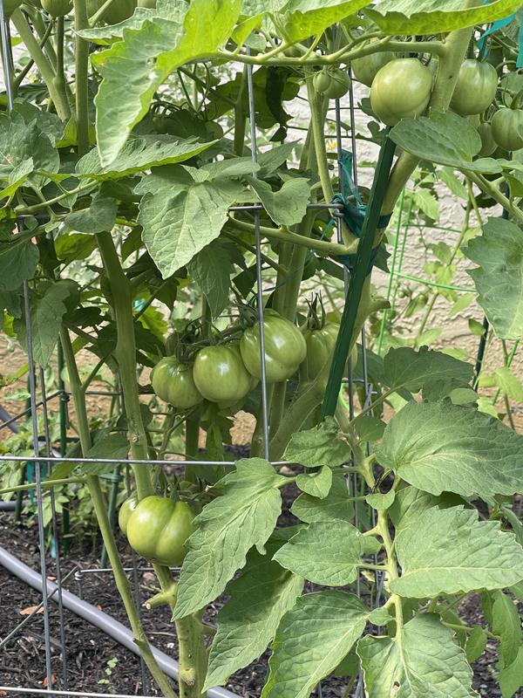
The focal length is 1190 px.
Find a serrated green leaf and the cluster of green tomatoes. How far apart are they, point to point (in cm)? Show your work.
Serrated green leaf: pixel (228, 533), depth: about 105.0 cm
Cluster of green tomatoes: pixel (244, 363), depth: about 118.9 cm
Difference in the image plane: about 14.8 cm
Depth difference = 118.9 - 105.0 = 13.9 cm
Straight-line distance = sqrt(difference in the image plane^2 + depth difference^2) = sqrt(14.8^2 + 13.9^2) = 20.3 cm
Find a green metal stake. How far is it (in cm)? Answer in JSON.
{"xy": [358, 279], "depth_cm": 112.5}
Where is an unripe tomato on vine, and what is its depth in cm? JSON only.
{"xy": [275, 348], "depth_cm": 116.1}
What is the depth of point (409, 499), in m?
1.064
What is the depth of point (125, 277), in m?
1.234
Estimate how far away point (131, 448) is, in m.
1.273
